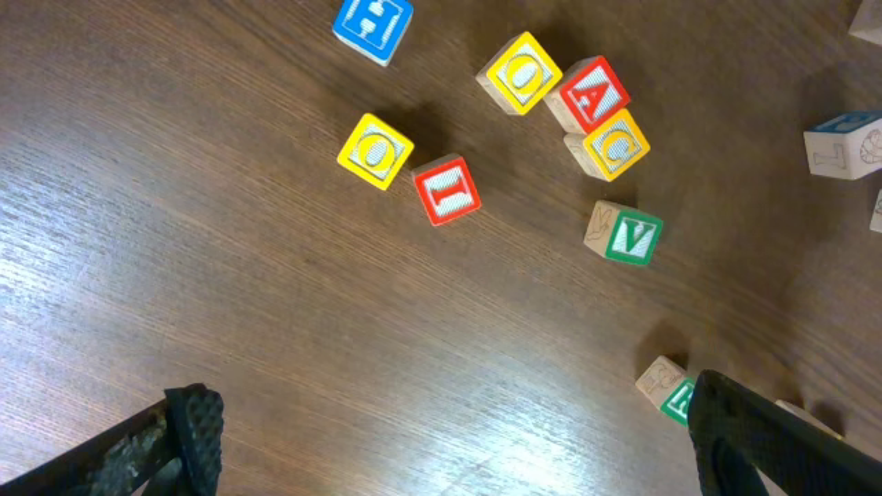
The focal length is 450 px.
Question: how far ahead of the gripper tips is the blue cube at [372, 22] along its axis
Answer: around 17.3 centimetres

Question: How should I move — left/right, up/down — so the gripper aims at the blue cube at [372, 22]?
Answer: left 3.3 centimetres, up 7.6 centimetres

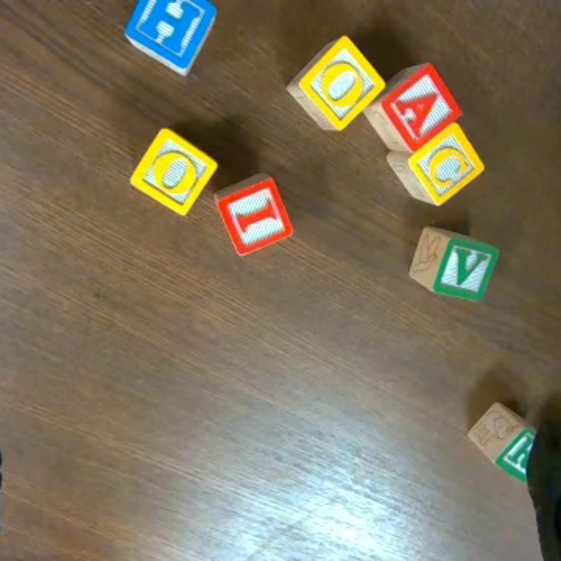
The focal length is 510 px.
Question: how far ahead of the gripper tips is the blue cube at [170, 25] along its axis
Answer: around 17.3 centimetres

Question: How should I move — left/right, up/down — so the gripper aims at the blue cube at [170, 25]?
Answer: left 3.3 centimetres, up 7.6 centimetres

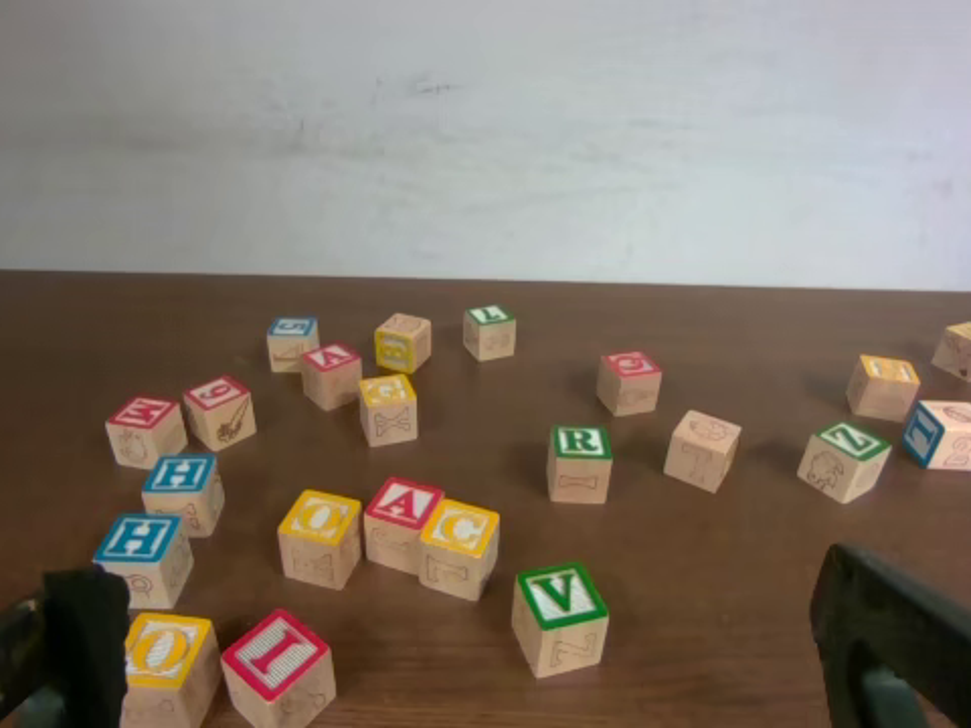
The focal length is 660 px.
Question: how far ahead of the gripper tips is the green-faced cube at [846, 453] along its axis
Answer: around 22.7 centimetres

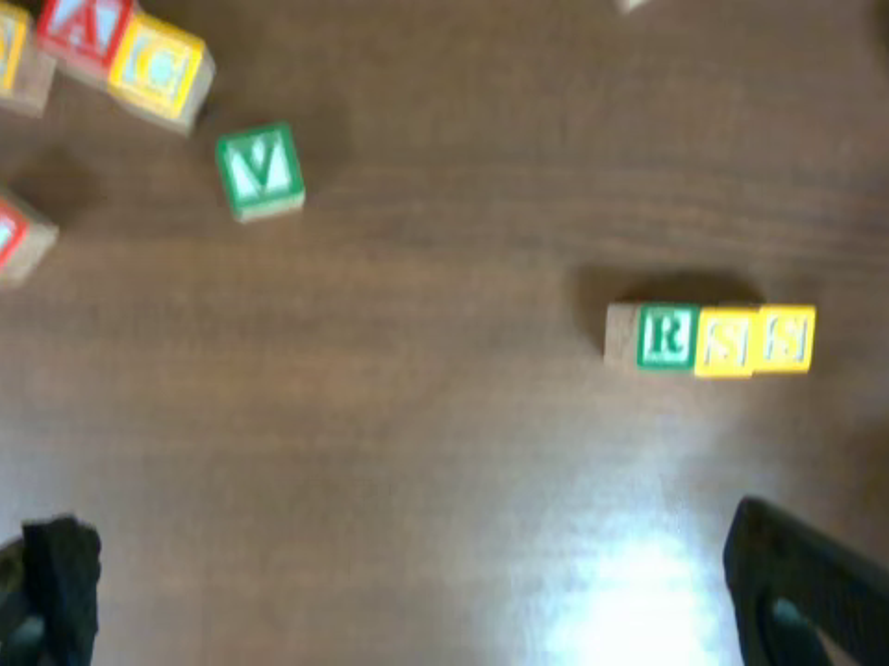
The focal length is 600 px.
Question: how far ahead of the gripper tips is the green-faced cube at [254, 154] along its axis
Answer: around 18.3 centimetres

